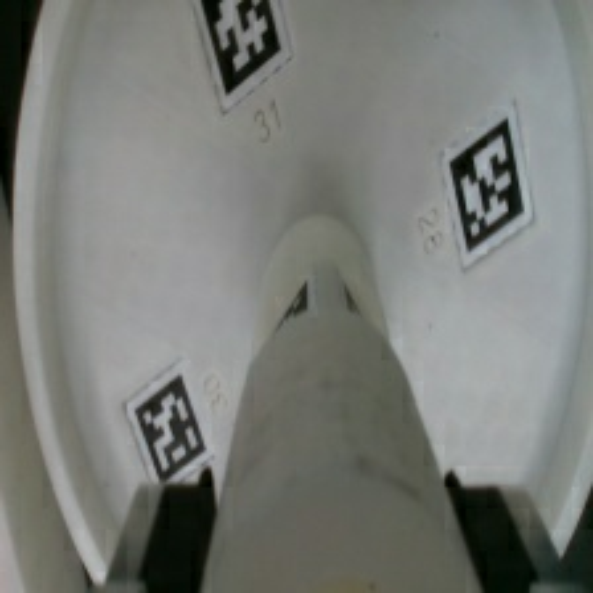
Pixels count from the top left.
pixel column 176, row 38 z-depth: 14 cm
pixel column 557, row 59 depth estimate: 14 cm
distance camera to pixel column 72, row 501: 16 cm
